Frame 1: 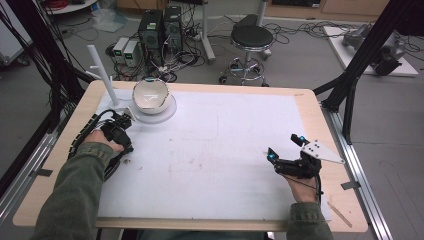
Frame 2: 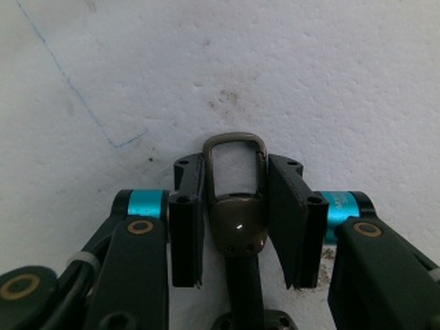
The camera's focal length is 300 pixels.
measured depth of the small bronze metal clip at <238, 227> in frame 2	89 mm.
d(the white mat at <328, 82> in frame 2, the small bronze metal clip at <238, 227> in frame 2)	58 mm.
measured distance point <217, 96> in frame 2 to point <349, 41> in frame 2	47 mm.
